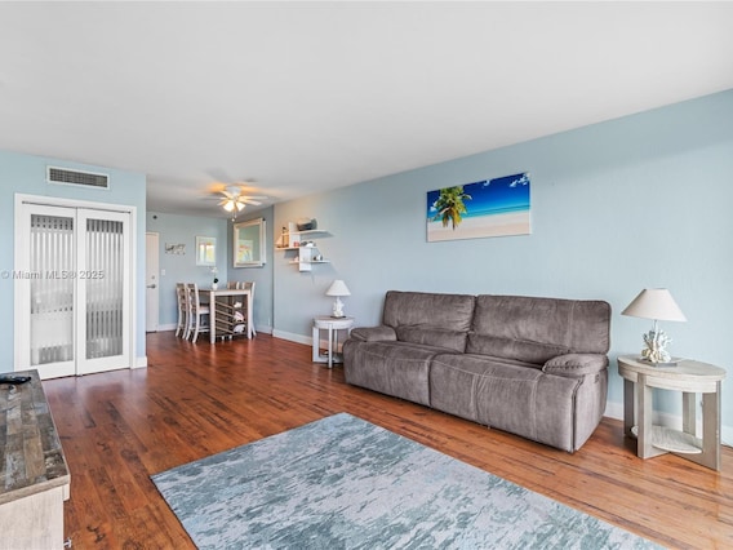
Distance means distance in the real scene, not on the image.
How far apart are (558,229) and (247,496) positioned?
320 centimetres

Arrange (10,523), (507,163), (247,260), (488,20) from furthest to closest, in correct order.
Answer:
1. (247,260)
2. (507,163)
3. (488,20)
4. (10,523)

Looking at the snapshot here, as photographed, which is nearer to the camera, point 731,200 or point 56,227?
point 731,200

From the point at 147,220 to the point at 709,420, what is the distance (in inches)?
332

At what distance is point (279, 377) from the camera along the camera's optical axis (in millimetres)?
4195

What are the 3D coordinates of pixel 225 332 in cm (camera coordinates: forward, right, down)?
(673, -259, 105)

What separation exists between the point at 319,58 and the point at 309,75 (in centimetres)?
21

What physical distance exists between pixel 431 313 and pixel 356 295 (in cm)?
152

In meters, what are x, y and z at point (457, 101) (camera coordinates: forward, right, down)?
(2.75, 0.65, -1.26)

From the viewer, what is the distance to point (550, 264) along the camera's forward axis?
11.4 ft

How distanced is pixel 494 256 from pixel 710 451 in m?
2.10

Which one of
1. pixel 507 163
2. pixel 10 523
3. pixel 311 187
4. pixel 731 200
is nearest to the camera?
pixel 10 523

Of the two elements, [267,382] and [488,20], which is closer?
[488,20]

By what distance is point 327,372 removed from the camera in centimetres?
449

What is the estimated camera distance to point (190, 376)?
13.7 ft

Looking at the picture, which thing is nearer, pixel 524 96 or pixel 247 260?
pixel 524 96

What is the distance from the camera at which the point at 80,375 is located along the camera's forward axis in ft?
13.8

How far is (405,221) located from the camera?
4.69 metres

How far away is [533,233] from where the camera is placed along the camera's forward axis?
11.8 feet

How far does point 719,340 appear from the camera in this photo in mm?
2708

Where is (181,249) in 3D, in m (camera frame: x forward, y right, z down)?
(7.78, -3.94, -0.53)

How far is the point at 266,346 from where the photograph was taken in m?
5.92

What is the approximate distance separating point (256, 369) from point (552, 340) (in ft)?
10.7
